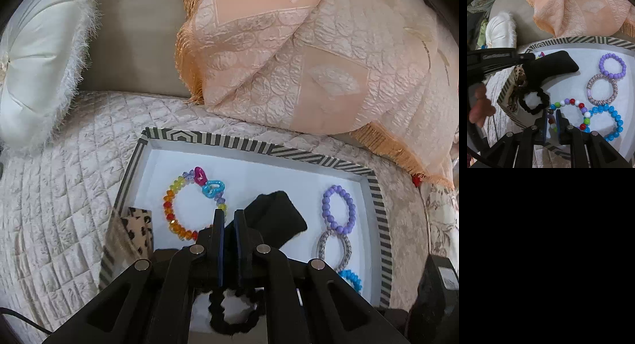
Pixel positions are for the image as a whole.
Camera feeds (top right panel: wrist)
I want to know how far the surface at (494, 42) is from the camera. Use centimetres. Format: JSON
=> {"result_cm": 32.1}
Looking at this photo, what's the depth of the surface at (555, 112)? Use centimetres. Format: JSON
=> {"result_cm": 13.5}
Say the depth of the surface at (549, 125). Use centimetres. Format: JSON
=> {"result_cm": 12.6}
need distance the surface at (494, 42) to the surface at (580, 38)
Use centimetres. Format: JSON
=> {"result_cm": 43.2}
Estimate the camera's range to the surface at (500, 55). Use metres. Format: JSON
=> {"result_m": 0.065}
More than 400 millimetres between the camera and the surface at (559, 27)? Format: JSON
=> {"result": false}
